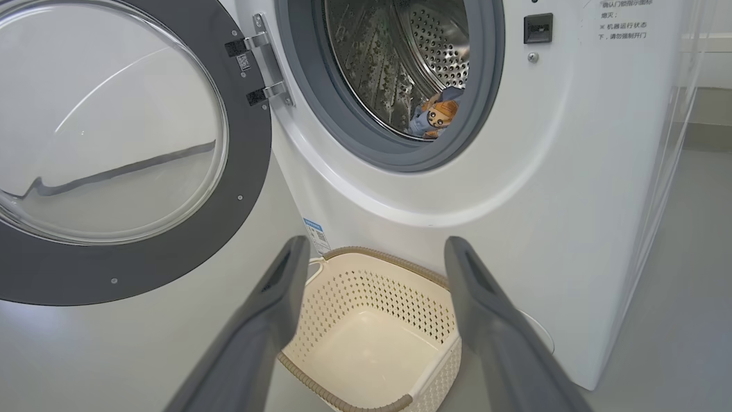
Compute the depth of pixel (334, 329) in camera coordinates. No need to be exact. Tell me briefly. Depth: 628 mm.
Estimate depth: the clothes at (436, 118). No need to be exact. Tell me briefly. 479 mm, roughly.
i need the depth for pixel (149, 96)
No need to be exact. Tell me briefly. About 433 mm.
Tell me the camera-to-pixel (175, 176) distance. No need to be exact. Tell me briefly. It's 491 mm away.
